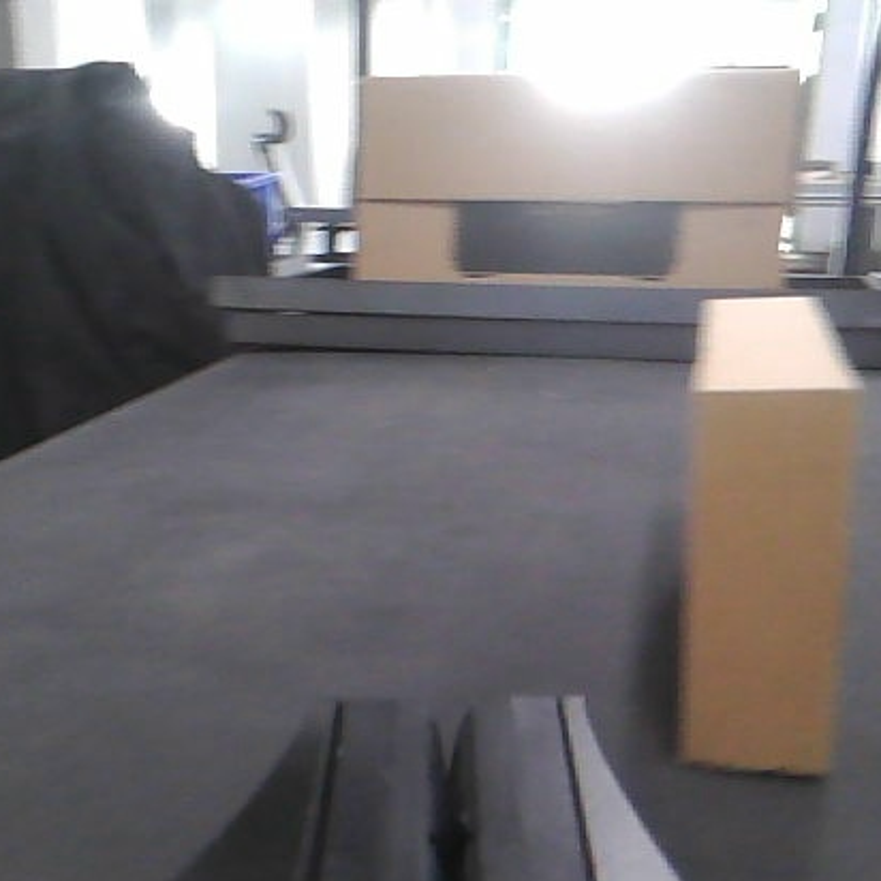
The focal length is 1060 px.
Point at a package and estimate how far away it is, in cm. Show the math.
Location: (488, 182)
Endpoints: (360, 169), (792, 178)
Size in pixels = √((792 − 360)² + (178 − 169)²) = 432 px
Real size ≈ 44.5 cm
Distance = focal length × real size / size in pixels = 1060 × 44.5 / 432 = 109.2 cm
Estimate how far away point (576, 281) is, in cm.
112.8
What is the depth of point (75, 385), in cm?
130.5
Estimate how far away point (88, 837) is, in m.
0.366
